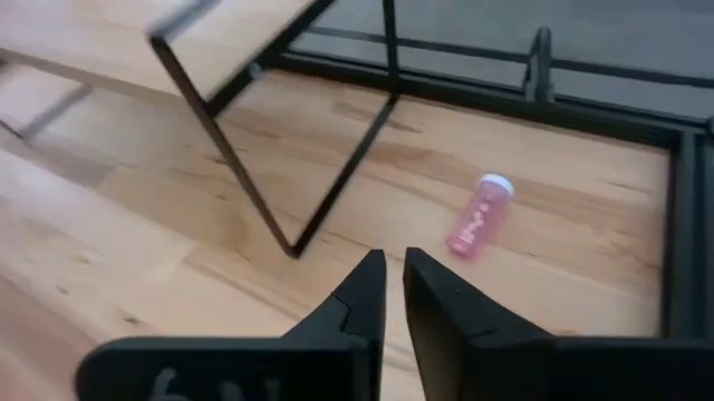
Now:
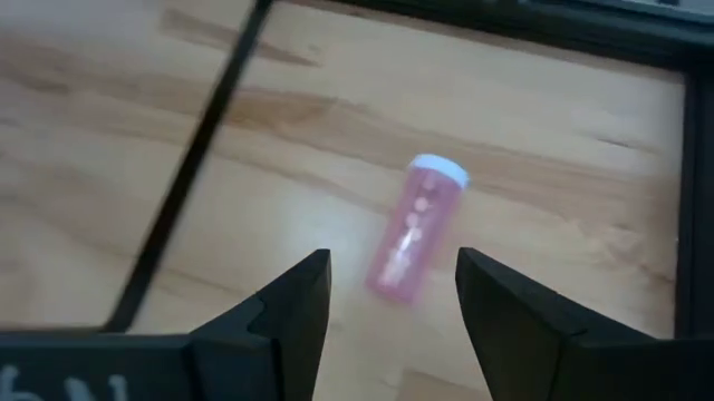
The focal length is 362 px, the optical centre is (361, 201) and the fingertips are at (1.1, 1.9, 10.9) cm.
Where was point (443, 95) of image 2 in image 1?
[501, 150]
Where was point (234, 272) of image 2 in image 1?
[364, 234]
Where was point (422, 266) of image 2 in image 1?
[483, 241]
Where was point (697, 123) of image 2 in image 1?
[676, 176]
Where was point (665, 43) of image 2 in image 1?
[648, 129]
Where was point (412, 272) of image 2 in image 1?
[476, 244]
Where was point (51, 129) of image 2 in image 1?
[267, 155]
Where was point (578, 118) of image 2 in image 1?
[592, 169]
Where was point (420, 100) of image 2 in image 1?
[486, 153]
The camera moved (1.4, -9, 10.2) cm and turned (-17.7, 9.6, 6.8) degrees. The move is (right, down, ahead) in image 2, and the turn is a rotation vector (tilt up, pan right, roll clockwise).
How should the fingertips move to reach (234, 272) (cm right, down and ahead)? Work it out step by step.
In image 1: (364, 234)
Lens distortion: small
Corrected for the turn = (364, 234) rotated by (17.7, -9.6, -6.8) degrees = (299, 124)
Shift in y = 124 - 272 = -148 px
Pixels from centre = 124 - 201 = -77 px
Depth = (focal length · move down - pixels from centre · move ahead) / shift = (362 · (-9) - (-77) · 10.2) / (-148) = (-3258 - (-785.4)) / (-148) = -2472.6 / (-148) = 16.7 cm
Right of the camera = (x - centre x) · depth / focal length = (234 - 361) · 16.7 / 362 = -5.9 cm
Down from the camera = (y - centre y) · depth / focal length = (272 - 201) · 16.7 / 362 = 3.3 cm
Offset = (right, down, depth) - fingertips = (-5.9, 3.3, 16.7) - (1.1, 1.9, 10.9) = (-7.0, 1.4, 5.8) cm
Between the fingers? no
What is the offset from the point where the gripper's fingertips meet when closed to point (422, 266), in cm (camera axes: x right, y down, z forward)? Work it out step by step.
In image 1: (483, 241)
Lens distortion: small
Corrected for the turn = (483, 241) rotated by (17.7, -9.6, -6.8) degrees = (417, 118)
Shift in y = 118 - 266 = -148 px
Pixels from centre = 118 - 201 = -83 px
Depth = (focal length · move down - pixels from centre · move ahead) / shift = (362 · (-9) - (-83) · 10.2) / (-148) = (-3258 - (-846.6)) / (-148) = -2411.4 / (-148) = 16.3 cm
Right of the camera = (x - centre x) · depth / focal length = (422 - 361) · 16.3 / 362 = 2.7 cm
Down from the camera = (y - centre y) · depth / focal length = (266 - 201) · 16.3 / 362 = 2.9 cm
Offset = (right, down, depth) - fingertips = (2.7, 2.9, 16.3) - (1.1, 1.9, 10.9) = (1.6, 1.0, 5.4) cm
Between the fingers? no
